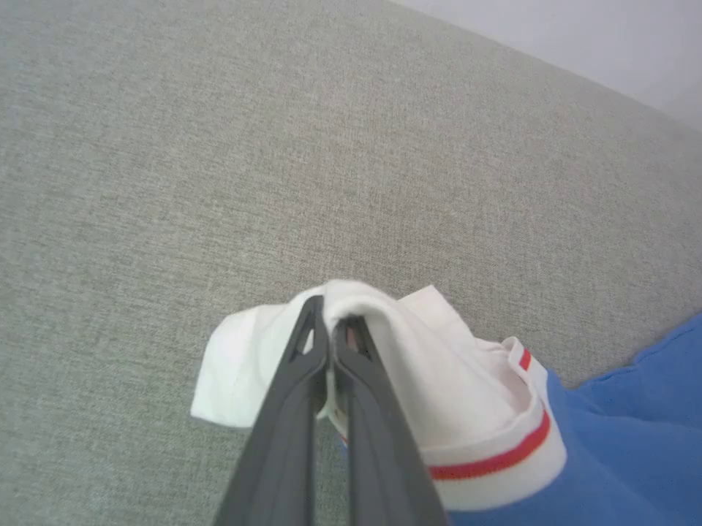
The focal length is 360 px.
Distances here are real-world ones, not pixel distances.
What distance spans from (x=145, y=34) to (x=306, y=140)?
11.4 cm

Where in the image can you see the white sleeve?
[447, 379]

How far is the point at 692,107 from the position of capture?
1.690 feet

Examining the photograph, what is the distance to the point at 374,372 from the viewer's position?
0.244 feet

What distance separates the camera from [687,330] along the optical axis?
0.644 ft

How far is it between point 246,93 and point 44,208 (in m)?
0.112

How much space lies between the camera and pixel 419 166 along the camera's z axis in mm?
203

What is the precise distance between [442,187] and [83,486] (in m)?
0.200

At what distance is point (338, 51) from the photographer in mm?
242

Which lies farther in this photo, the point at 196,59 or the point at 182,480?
the point at 196,59

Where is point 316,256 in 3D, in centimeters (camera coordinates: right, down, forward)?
(-1.5, -0.3, 16.0)

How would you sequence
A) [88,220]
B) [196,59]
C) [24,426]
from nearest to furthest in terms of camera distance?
[24,426]
[88,220]
[196,59]

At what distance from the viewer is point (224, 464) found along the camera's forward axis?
0.398ft

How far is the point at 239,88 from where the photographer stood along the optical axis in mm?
197

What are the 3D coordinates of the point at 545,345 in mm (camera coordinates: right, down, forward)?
(94, 40, 172)

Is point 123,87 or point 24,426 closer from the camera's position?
point 24,426

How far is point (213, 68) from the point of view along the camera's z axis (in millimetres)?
200

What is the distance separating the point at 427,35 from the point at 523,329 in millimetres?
249
